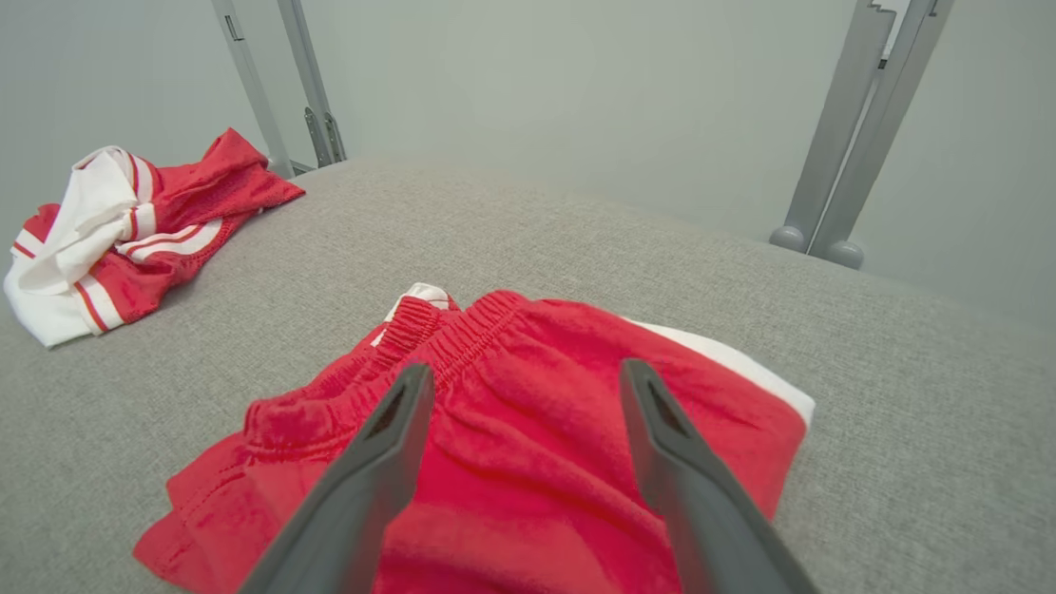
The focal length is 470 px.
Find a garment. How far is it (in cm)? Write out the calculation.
Location: (105, 248)
Edges: (15, 314), (242, 137)
Apparent size = √((242 − 15)² + (314 − 137)²) = 288 px
Actual size ≈ 19.9 cm
Depth = focal length × actual size ÷ apparent size = 470 × 19.9 ÷ 288 = 32.5 cm
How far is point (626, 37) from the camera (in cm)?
56.5
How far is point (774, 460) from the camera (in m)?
0.14
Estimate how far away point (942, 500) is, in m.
0.16
